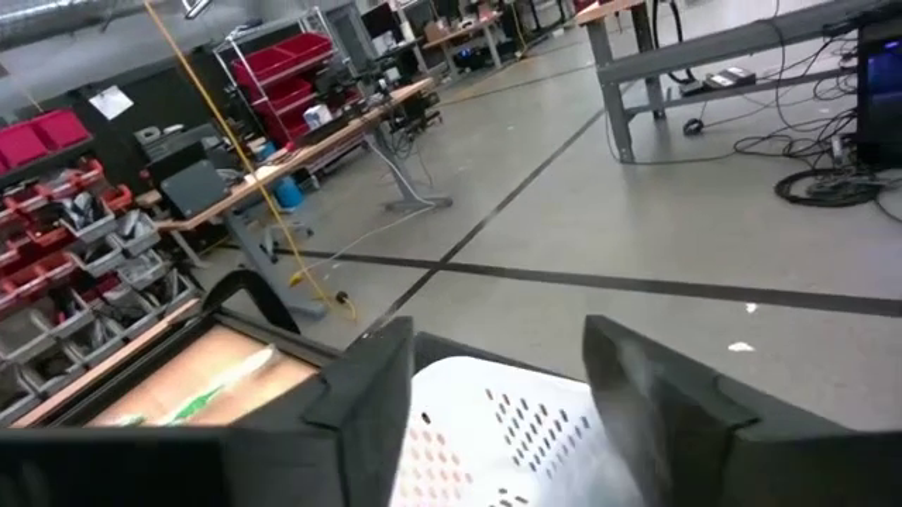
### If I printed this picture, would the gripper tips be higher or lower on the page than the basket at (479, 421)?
higher

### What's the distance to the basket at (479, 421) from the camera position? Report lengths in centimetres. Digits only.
25.4

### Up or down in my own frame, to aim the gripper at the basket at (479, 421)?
down

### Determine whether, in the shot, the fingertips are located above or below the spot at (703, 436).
above

